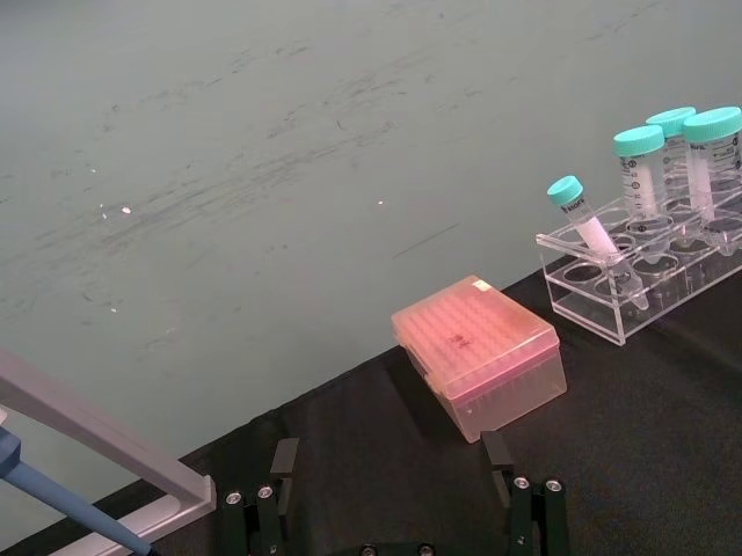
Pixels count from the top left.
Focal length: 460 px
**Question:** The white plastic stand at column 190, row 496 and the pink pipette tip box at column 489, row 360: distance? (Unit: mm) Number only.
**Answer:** 240

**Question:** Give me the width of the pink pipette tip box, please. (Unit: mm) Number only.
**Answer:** 89

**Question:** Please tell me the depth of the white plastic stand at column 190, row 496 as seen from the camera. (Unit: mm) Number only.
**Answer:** 334

